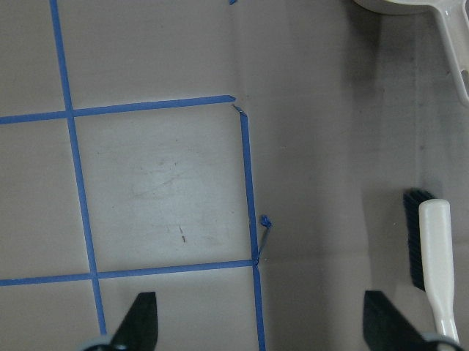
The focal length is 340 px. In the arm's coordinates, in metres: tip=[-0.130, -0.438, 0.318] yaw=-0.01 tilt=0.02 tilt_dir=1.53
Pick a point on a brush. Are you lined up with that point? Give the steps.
Brush: pixel (427, 212)
Going straight down, the gripper lands at: (246, 195)
Gap right in the image ≈ 0.227 m
Gap up in the image ≈ -0.020 m
Image right, in the arm's axes = (cos(yaw), sin(yaw)) = (cos(-0.01), sin(-0.01)) = (1.000, -0.010)
Image up, in the arm's axes = (-sin(yaw), cos(yaw)) = (0.010, 1.000)
Move = gap right × image right + gap up × image up = 0.227 × (1.000, -0.010) + (-0.020) × (0.010, 1.000) = (0.227, -0.022) m
Target = tip + move = (-0.130, -0.438) + (0.227, -0.022) = (0.097, -0.460) m
Distance to move = √(0.227² + (-0.022)²) = 0.228 m
Lined up (within 0.02 m)? 0.228 ≥ 0.02, so no
